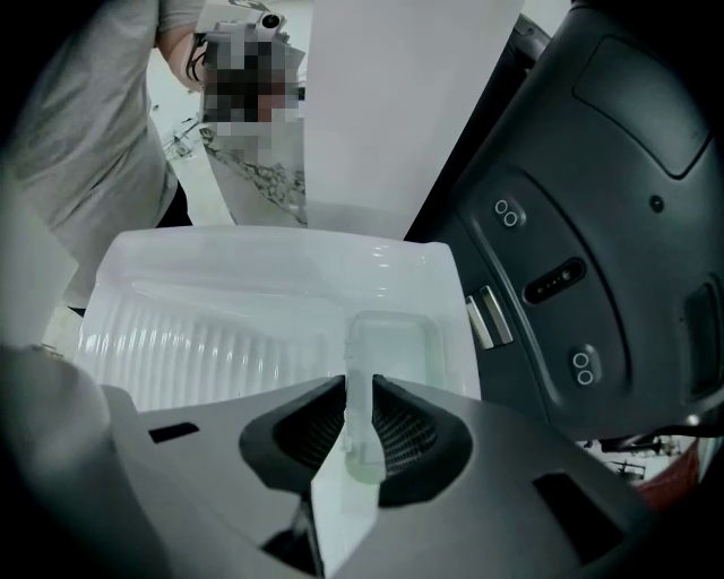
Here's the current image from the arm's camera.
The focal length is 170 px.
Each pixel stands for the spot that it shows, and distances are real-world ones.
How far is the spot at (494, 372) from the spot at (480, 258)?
around 19.6 centimeters
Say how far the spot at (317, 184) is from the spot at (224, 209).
around 52.5 centimeters
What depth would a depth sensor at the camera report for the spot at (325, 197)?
around 32.3 centimeters
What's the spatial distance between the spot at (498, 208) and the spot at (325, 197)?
around 31.4 centimeters
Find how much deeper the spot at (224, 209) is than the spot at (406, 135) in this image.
around 31.8 centimeters
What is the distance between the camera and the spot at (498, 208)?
around 20.4 centimeters
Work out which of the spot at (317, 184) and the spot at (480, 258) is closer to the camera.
the spot at (480, 258)
